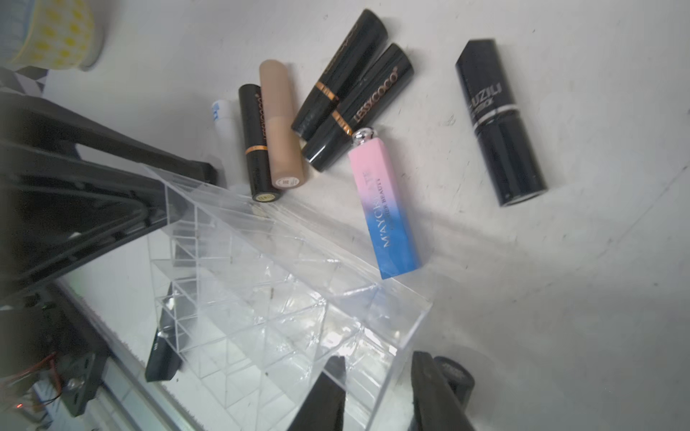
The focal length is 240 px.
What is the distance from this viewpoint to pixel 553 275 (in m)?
0.111

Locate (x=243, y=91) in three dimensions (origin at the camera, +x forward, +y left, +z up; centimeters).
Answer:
(17.8, 8.9, 9.3)

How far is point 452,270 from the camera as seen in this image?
4.99 inches

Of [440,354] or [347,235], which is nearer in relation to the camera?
[440,354]

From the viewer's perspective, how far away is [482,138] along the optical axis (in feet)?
0.379

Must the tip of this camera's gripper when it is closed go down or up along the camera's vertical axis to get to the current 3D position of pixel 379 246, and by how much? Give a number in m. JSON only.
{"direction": "up", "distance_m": 0.041}

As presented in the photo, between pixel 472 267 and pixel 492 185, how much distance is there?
0.130 ft

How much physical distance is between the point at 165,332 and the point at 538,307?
0.800 feet

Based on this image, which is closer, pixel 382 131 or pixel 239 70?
pixel 382 131

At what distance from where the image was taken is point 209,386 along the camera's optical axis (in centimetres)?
17.6

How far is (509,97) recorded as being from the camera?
0.110 metres

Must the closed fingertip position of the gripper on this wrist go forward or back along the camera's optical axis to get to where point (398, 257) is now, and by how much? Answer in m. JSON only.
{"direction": "forward", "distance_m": 0.028}

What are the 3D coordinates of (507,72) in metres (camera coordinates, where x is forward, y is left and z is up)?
(0.126, -0.075, 0.075)

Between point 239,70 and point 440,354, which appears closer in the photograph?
point 440,354

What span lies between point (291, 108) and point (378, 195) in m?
0.097

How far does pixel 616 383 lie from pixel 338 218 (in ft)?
0.489

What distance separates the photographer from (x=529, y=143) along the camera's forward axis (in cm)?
10.7

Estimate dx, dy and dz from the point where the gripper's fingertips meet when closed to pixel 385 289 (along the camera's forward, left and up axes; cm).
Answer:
(4.1, -1.1, 1.7)

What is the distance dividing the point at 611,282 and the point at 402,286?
9.1cm

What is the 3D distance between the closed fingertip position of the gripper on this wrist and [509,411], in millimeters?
76

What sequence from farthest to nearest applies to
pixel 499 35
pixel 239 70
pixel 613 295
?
pixel 239 70 > pixel 499 35 > pixel 613 295

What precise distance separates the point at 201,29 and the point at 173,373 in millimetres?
290

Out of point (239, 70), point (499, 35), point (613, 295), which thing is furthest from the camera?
point (239, 70)

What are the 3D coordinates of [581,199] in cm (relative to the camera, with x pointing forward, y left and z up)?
(10.9, -9.9, 1.1)

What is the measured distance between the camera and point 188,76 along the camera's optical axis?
0.231 meters

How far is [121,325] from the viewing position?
0.234 metres

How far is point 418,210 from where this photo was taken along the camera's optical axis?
13.6cm
